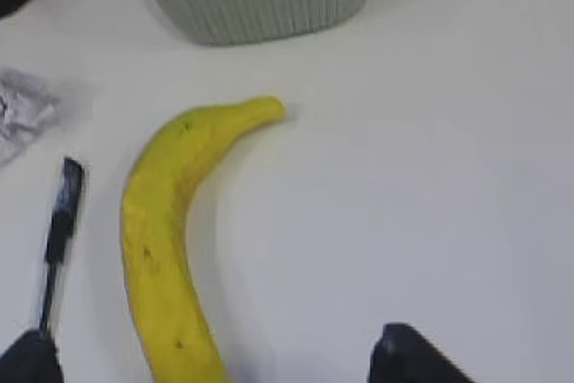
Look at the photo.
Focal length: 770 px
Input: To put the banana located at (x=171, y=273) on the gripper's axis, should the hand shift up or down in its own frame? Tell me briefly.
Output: Move the gripper down.
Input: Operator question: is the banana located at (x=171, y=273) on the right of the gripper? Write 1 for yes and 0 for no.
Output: 0
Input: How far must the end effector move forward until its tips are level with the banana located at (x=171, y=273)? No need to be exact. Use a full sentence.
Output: Along the gripper's pointing direction, the banana located at (x=171, y=273) lies ahead of the fingertips by 22 cm.
